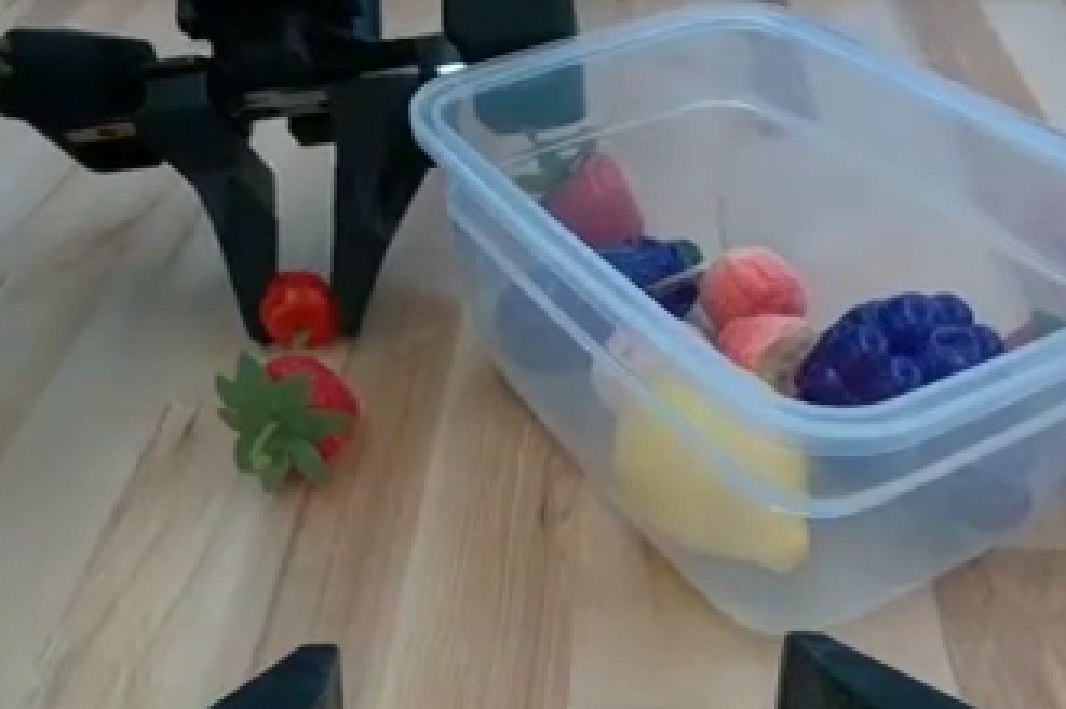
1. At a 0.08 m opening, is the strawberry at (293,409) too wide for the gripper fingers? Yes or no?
No
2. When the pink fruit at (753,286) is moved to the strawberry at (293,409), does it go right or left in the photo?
Left
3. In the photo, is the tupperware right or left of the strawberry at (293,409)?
Right
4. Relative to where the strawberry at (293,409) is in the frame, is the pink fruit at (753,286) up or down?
Up
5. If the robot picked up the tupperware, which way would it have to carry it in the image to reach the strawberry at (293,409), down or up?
Down
